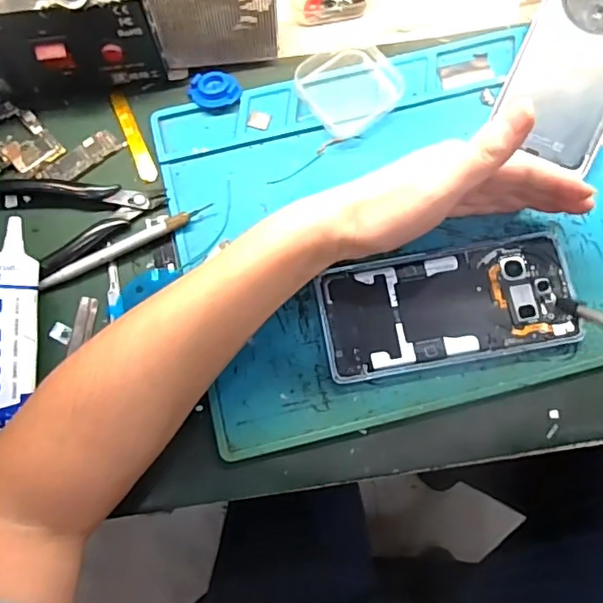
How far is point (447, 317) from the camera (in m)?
0.350
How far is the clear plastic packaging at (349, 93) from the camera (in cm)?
39.4
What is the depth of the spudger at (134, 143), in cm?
39.5
